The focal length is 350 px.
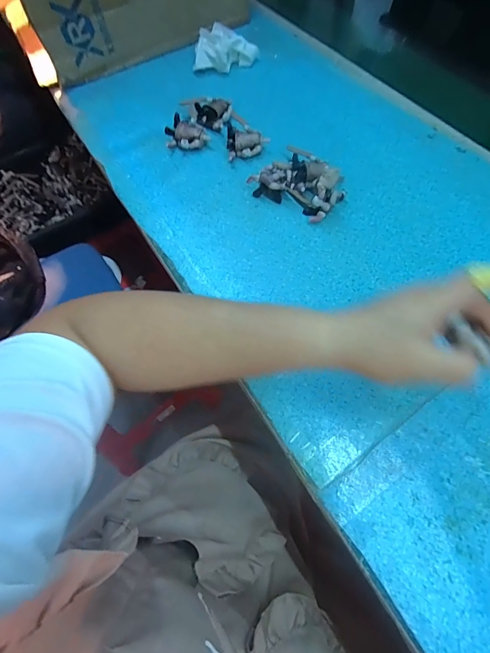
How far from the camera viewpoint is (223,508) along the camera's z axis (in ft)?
1.345

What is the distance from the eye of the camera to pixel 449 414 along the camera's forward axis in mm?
316

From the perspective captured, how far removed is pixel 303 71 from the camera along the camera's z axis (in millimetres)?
577

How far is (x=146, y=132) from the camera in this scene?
53.1 centimetres

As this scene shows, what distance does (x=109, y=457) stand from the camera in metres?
0.824

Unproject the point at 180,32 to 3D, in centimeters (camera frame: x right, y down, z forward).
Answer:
(-11.1, -50.8, 59.9)

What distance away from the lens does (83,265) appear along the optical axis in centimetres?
70.1

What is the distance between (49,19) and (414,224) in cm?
59.1

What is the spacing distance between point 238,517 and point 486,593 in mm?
246

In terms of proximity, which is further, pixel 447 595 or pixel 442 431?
pixel 442 431

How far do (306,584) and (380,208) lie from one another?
0.475 m

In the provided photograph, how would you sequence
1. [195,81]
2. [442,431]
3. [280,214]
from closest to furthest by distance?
[442,431], [280,214], [195,81]

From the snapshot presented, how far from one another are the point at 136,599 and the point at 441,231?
452 millimetres

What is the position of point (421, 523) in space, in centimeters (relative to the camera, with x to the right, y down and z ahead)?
(14.3, 16.0, 28.2)

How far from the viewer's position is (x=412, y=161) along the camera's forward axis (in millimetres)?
459

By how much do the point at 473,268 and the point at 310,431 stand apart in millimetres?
186

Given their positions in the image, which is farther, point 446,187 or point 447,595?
point 446,187

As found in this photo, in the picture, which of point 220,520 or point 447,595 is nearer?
point 447,595

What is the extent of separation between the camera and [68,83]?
22.98 inches

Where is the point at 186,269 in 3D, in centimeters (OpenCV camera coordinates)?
(-7.0, -6.8, 41.6)

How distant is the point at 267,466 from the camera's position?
0.496 m

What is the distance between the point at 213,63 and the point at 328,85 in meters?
0.190

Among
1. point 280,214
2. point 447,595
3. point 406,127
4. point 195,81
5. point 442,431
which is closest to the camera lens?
point 447,595
